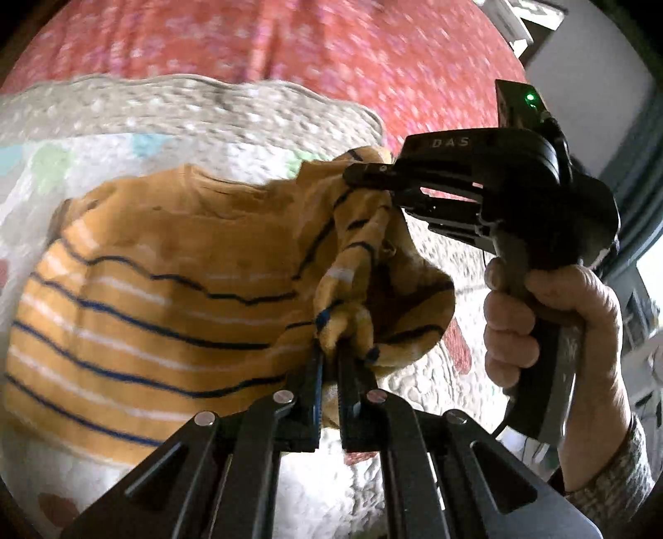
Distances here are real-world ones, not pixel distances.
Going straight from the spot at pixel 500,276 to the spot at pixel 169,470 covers 154 mm.
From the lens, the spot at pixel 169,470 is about 45 mm away.
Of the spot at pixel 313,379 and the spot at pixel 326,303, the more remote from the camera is the spot at pixel 326,303.
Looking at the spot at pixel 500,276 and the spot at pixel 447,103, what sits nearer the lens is the spot at pixel 500,276.
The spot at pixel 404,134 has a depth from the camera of 424 mm.
